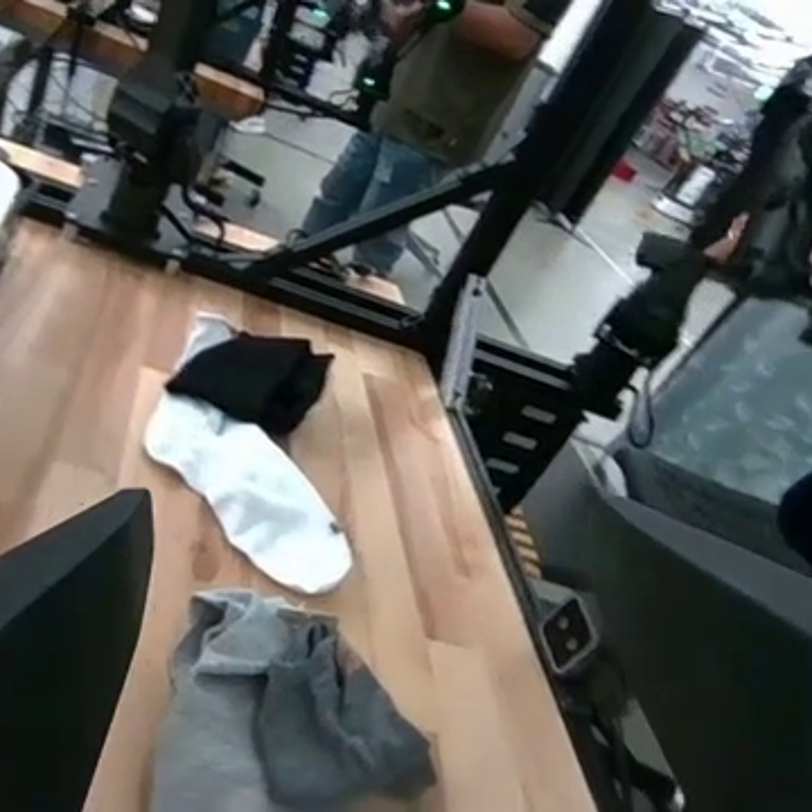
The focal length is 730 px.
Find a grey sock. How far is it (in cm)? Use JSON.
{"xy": [341, 747], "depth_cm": 35.4}
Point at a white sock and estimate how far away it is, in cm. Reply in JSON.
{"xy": [217, 449], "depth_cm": 55.4}
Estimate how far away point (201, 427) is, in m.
0.575
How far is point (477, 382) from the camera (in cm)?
91.9
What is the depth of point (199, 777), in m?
0.337
